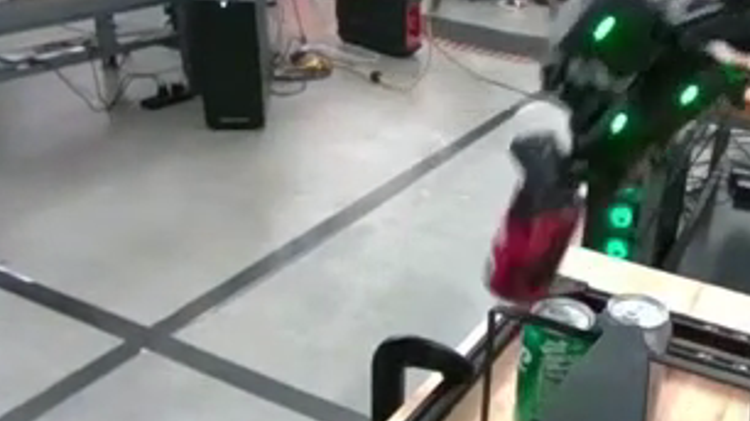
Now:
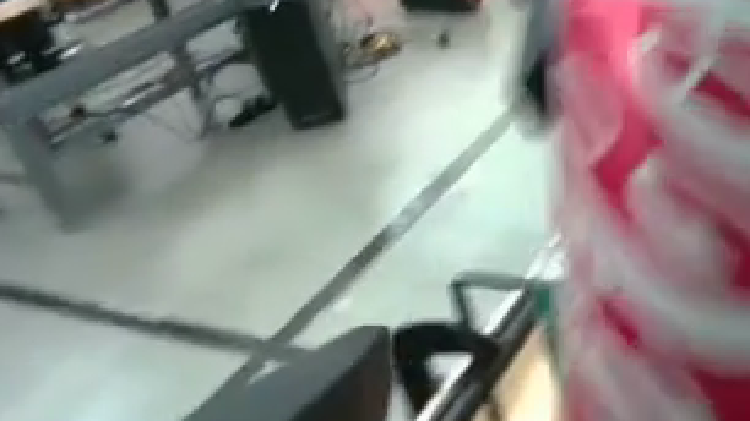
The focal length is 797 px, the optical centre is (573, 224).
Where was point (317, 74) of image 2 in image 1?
[252, 80]
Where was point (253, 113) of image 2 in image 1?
[168, 99]
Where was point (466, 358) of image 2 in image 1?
[437, 375]
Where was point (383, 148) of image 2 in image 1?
[296, 165]
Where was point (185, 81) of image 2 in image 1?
[104, 50]
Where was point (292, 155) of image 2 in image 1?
[203, 151]
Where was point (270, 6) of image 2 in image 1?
[221, 2]
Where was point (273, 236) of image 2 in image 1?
[169, 225]
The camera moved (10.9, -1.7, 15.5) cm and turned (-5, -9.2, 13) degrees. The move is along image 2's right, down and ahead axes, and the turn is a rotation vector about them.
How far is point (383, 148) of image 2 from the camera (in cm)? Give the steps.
Same point in image 1: (296, 165)
Lens distortion: small
Corrected for the turn = (296, 165) rotated by (5, 9.2, -13) degrees = (417, 147)
Parallax in x = 417 - 383 = 34 px
Pixels from centre = 417 - 573 = -156 px
Depth = (focal length * move right - pixels from centre * move ahead) / parallax = (797 * 10.9 - (-156) * 15.5) / 34 = (8687.3 - (-2418)) / 34 = 11105.3 / 34 = 326.6 cm
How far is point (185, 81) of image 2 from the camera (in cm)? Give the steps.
Same point in image 1: (104, 50)
Lens distortion: small
Corrected for the turn = (104, 50) rotated by (5, 9.2, -13) degrees = (224, 83)
Parallax in x = 224 - 185 = 39 px
Pixels from centre = 224 - 573 = -349 px
Depth = (focal length * move right - pixels from centre * move ahead) / parallax = (797 * 10.9 - (-349) * 15.5) / 39 = (8687.3 - (-5409.5)) / 39 = 14096.8 / 39 = 361.5 cm
